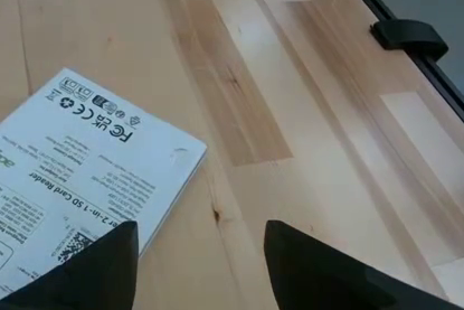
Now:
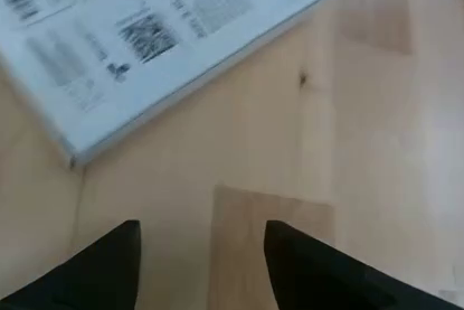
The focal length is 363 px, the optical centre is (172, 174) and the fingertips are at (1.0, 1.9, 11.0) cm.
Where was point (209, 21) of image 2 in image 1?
[125, 217]
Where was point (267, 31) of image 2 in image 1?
[176, 196]
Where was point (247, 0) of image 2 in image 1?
[148, 184]
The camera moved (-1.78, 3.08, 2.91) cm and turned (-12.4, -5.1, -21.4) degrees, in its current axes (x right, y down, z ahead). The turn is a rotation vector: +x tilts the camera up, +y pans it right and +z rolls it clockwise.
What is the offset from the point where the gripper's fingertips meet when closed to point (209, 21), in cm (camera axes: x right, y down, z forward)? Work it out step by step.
In image 1: (125, 217)
Lens distortion: small
Without the rotation = (125, 217) rotated by (12.4, 5.1, 21.4) degrees = (159, 126)
Disparity in y = 126 − 21 = 105 px
Pixels from centre = 126 − 174 = -48 px
Depth = (focal length × move down − pixels from centre × move ahead) / disparity = (363 × 3.08 − (-48) × 2.91) / 105 = (1118.04 − (-139.68)) / 105 = 1257.72 / 105 = 12.0 cm
Right of the camera = (x − centre x) × depth / focal length = (209 − 172) × 12.0 / 363 = 1.2 cm
Down from the camera = (y − centre y) × depth / focal length = (21 − 174) × 12.0 / 363 = -5.1 cm
Offset = (right, down, depth) − fingertips = (1.2, -5.1, 12.0) − (1.0, 1.9, 11.0) = (0.2, -7.0, 1.0) cm
Between the fingers? no
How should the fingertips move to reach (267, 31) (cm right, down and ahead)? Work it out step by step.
In image 1: (176, 196)
Lens distortion: small
Without the rotation = (176, 196) rotated by (12.4, 5.1, 21.4) degrees = (214, 125)
Disparity in y = 125 − 31 = 94 px
Pixels from centre = 125 − 174 = -49 px
Depth = (focal length × move down − pixels from centre × move ahead) / disparity = (363 × 3.08 − (-49) × 2.91) / 94 = (1118.04 − (-142.59)) / 94 = 1260.63 / 94 = 13.4 cm
Right of the camera = (x − centre x) × depth / focal length = (267 − 172) × 13.4 / 363 = 3.5 cm
Down from the camera = (y − centre y) × depth / focal length = (31 − 174) × 13.4 / 363 = -5.3 cm
Offset = (right, down, depth) − fingertips = (3.5, -5.3, 13.4) − (1.0, 1.9, 11.0) = (2.5, -7.2, 2.4) cm
Between the fingers? no
